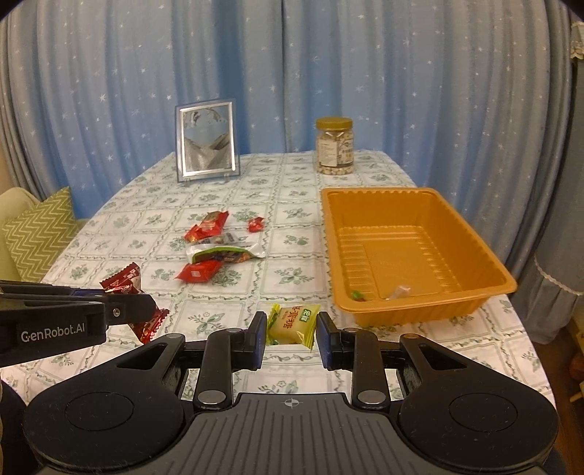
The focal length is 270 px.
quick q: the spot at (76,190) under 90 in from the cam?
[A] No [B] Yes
[B]
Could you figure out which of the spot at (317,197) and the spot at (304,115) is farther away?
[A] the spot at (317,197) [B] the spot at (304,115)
[B]
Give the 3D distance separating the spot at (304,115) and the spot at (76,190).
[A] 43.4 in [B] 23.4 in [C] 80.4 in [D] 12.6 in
[A]
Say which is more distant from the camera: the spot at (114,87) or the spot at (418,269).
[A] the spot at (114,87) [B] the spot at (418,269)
[A]
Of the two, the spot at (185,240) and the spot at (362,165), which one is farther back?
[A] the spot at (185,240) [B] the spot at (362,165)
[B]
